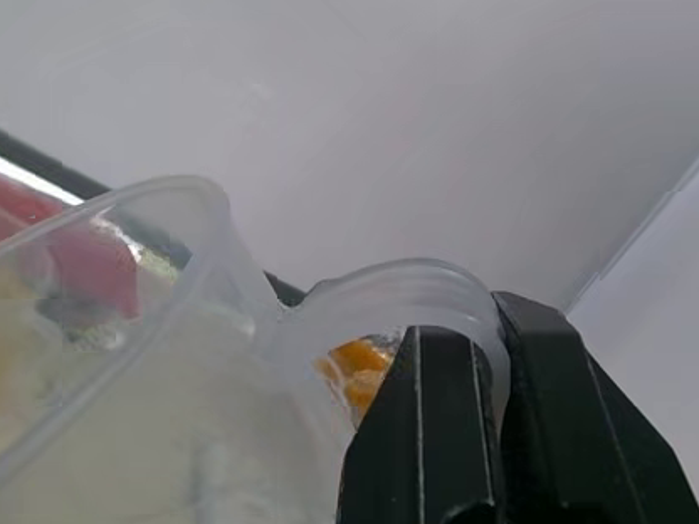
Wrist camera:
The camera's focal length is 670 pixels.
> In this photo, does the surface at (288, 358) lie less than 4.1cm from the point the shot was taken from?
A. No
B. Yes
A
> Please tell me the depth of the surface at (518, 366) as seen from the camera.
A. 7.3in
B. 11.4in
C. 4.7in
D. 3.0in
D
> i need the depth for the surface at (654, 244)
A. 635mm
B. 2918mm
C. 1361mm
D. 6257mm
A
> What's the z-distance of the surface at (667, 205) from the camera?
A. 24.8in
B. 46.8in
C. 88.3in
A
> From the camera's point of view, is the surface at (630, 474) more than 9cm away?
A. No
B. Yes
A
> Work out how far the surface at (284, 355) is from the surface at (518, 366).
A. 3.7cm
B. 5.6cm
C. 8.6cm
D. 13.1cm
A
